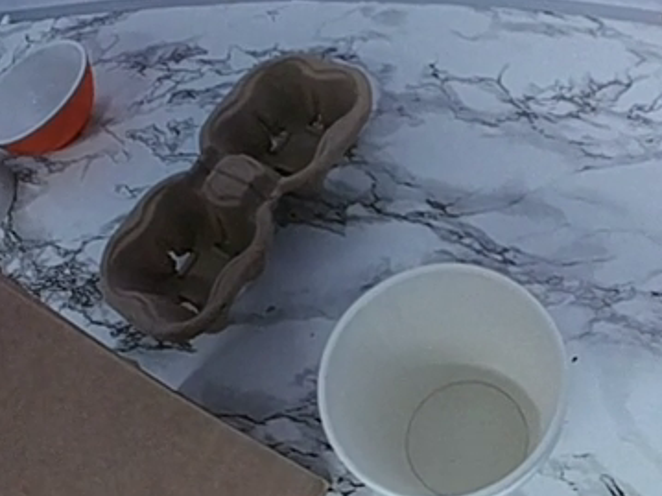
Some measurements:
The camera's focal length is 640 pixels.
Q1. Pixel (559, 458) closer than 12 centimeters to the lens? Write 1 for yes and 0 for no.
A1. 0

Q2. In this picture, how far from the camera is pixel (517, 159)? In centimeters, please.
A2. 39.8

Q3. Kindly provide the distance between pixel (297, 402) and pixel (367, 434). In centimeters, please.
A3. 11.1

